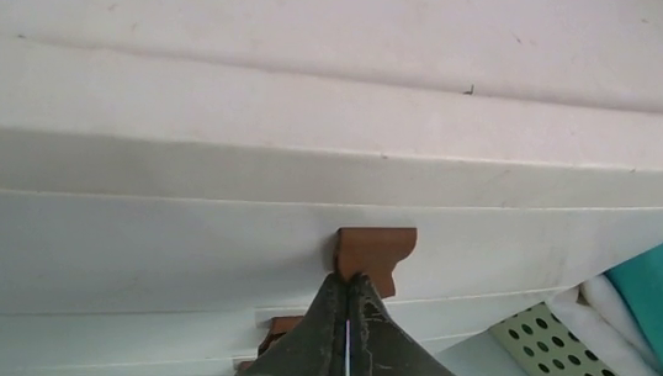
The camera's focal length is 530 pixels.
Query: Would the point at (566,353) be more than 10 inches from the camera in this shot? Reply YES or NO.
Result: YES
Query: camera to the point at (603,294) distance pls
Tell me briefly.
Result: 10.0 inches from the camera.
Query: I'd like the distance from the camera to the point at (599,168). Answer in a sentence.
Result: I'd say 4.3 inches.
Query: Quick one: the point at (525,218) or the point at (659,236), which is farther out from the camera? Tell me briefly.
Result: The point at (659,236), by depth.
